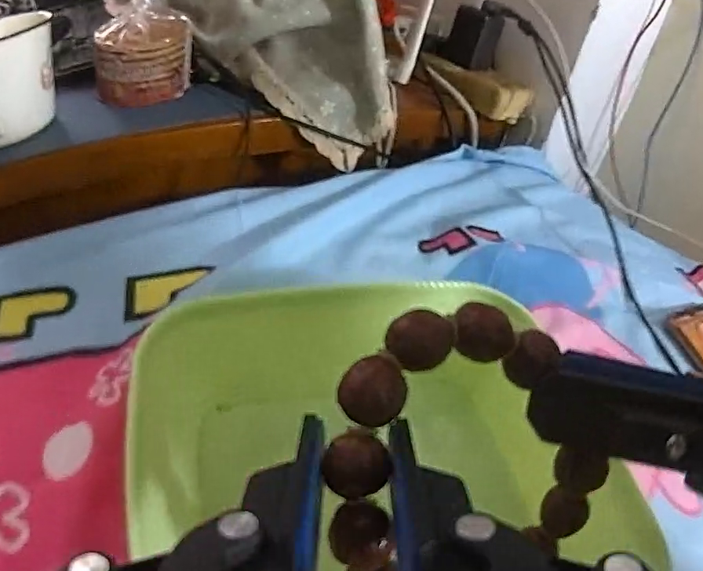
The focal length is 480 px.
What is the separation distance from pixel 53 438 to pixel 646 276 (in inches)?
17.04

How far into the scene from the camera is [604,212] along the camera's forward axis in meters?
0.437

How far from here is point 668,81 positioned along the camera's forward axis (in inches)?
17.36

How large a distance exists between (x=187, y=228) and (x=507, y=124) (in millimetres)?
341

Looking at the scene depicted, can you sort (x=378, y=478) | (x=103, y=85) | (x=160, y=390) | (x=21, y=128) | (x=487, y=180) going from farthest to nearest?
(x=487, y=180), (x=103, y=85), (x=21, y=128), (x=160, y=390), (x=378, y=478)

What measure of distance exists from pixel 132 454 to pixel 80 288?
6.45 inches

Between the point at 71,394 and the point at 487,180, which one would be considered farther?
the point at 487,180

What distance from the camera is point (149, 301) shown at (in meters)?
0.255

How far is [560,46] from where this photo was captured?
1.373 ft

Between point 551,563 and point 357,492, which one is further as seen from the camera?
point 357,492

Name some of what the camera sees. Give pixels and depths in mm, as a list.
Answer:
- light green tray [220,407]: 206 mm
- white mug [1,78]: 244 mm

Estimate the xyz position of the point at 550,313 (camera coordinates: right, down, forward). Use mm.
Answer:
(130, 17, 298)

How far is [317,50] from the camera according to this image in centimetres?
34.7

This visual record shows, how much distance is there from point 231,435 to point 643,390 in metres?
0.164

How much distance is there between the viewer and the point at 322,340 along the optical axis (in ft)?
0.685

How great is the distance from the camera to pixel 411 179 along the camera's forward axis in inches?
15.63

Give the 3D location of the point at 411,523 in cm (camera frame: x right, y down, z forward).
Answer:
(1.0, 4.1, 7.6)

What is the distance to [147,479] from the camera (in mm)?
132
